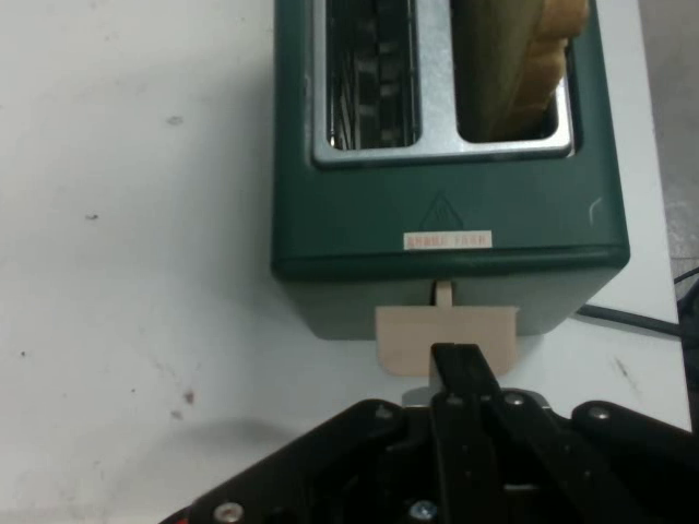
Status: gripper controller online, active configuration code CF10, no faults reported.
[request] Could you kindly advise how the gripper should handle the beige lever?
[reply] Press down on the lever's flat tab gently and steadily, keeping clear of the slots, which may get hot.
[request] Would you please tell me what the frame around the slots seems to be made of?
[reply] It appears to be made of shiny, silver-coloured metal.
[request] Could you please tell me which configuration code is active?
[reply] CF10
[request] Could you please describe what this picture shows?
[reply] A black robotic gripper is positioned by the beige lever of a dark green two-slot toaster, which has what looks like bread in one slot and stands on a white, slightly marked surface.
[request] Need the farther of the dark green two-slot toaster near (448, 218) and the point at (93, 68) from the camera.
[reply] point at (93, 68)
